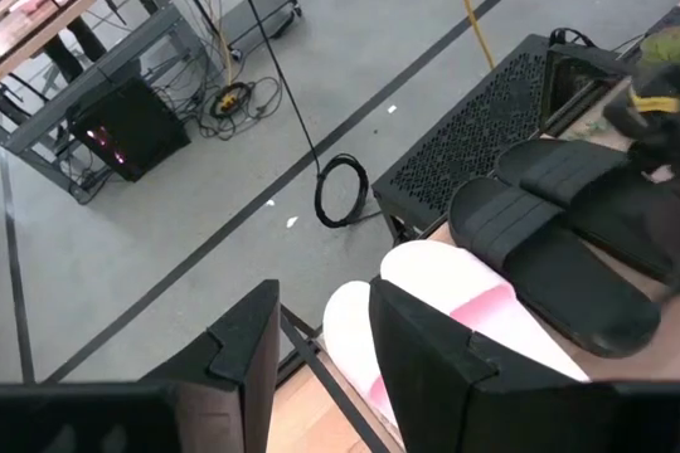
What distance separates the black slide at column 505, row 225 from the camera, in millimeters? I'd say 430 millimeters.
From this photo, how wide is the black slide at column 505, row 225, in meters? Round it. Close to 0.09 meters.
